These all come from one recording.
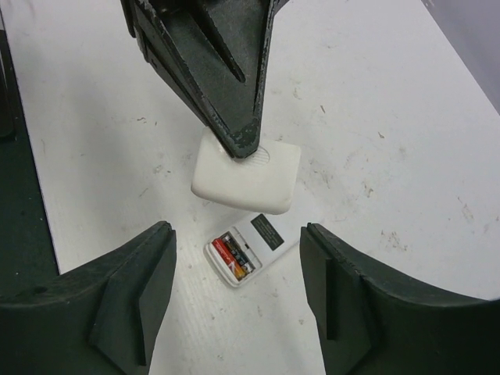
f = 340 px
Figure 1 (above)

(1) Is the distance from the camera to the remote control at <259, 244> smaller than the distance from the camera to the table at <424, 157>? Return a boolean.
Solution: True
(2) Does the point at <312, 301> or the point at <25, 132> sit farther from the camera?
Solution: point at <25, 132>
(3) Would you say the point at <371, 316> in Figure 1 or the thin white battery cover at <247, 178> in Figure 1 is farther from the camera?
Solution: thin white battery cover at <247, 178> in Figure 1
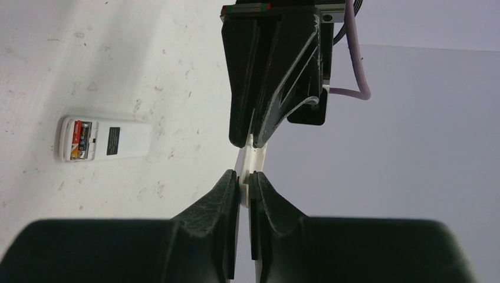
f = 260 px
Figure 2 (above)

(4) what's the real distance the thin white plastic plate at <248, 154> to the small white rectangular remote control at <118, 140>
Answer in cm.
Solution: 26.7
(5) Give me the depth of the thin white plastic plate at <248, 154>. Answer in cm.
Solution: 14.0
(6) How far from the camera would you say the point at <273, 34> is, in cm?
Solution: 15.6
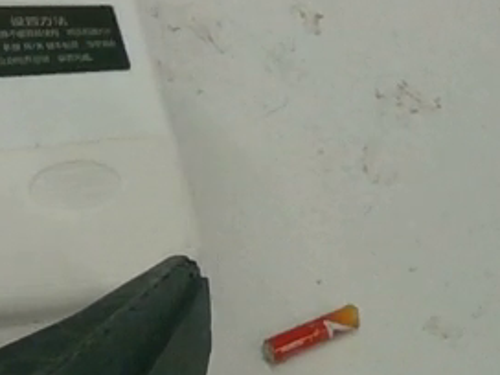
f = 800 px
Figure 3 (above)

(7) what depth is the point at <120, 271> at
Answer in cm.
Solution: 18.4
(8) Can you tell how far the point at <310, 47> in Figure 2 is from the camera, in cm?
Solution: 15.5
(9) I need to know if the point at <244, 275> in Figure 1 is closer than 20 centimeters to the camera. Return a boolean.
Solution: False
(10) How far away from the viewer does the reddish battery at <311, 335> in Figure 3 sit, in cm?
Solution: 33.9
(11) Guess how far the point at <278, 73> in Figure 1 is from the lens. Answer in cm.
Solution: 46.3
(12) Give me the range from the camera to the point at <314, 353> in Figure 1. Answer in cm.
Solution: 32.6
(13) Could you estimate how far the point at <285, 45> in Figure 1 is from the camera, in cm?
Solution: 49.0
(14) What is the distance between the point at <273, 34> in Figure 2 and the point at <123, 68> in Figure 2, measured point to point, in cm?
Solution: 26.9
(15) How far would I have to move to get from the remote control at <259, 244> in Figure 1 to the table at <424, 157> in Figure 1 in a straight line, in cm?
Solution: 30.3
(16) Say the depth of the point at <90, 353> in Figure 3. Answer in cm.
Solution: 10.2
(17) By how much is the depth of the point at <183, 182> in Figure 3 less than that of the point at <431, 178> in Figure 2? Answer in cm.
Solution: 50.4
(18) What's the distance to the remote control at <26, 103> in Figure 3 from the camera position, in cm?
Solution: 18.5
